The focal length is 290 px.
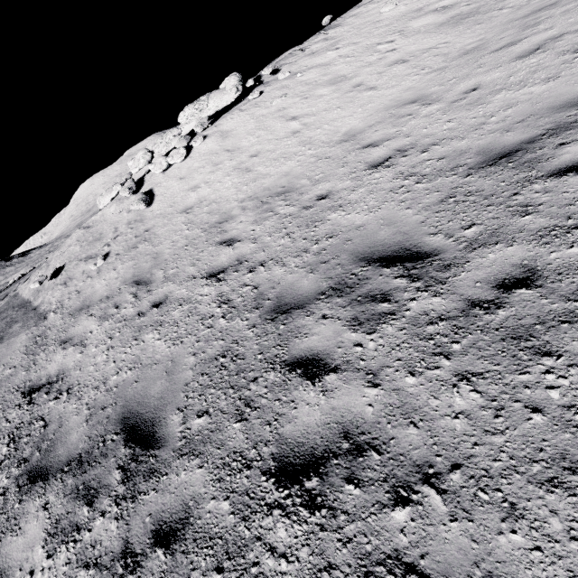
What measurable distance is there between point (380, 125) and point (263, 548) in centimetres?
849

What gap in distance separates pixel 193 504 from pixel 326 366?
72.3 inches

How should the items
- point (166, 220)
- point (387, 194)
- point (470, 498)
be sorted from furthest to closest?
point (166, 220) > point (387, 194) > point (470, 498)

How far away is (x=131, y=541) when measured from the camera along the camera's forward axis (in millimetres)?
2734

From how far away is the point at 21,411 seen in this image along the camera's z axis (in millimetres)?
5277

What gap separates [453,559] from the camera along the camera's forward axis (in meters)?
1.78

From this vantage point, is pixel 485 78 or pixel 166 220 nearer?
pixel 485 78

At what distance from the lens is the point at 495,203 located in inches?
151

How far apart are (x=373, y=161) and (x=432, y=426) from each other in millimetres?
5596

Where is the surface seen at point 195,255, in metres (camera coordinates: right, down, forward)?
(-2.19, -0.80, 6.79)

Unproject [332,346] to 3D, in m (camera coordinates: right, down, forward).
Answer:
(0.52, 0.67, 3.40)

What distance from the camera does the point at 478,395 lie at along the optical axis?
2375 millimetres

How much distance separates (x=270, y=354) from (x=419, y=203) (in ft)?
11.0

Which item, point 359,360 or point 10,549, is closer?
point 359,360

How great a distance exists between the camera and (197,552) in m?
2.42

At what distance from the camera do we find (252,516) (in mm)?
2443

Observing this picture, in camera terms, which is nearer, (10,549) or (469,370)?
(469,370)

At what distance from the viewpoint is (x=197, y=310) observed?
17.3ft

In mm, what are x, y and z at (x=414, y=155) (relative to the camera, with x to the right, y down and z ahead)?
(2496, -2640, 5727)

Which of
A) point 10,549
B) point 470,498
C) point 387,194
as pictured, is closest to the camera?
point 470,498

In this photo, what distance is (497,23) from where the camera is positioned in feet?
27.1

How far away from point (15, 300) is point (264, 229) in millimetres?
10951

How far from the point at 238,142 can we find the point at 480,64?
7211 mm
